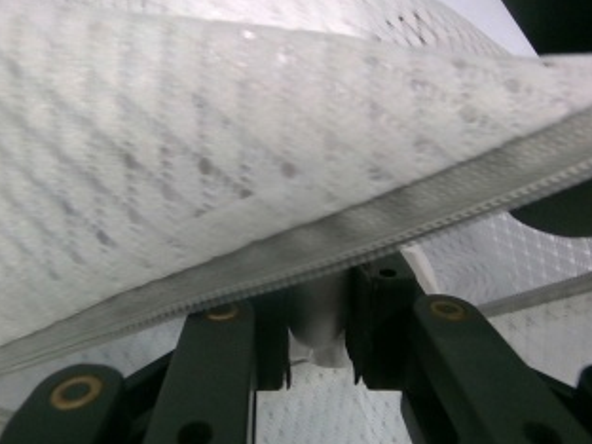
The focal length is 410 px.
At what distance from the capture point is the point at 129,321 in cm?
7.4

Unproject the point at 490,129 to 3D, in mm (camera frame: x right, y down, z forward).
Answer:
(29, -14, 62)

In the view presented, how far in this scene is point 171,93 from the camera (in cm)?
6.6

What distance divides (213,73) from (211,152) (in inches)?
0.50

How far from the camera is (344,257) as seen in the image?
0.07 metres

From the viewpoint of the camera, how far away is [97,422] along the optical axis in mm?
49

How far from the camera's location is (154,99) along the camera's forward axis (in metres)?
0.07

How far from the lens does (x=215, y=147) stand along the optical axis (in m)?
0.07

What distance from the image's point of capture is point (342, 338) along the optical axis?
0.308 ft

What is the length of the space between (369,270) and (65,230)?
0.06 m

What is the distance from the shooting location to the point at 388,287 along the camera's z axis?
0.08m

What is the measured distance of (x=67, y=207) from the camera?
0.233 ft

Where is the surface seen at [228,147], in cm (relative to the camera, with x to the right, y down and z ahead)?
(-1.1, -1.2, 6.6)

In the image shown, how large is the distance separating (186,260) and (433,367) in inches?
1.69

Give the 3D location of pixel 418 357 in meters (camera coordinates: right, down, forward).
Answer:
(0.020, 0.023, 0.070)

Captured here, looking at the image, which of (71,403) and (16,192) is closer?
(71,403)

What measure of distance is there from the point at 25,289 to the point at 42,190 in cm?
2.0

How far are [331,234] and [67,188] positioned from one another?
0.05 meters

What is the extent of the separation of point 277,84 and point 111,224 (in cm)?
3.7
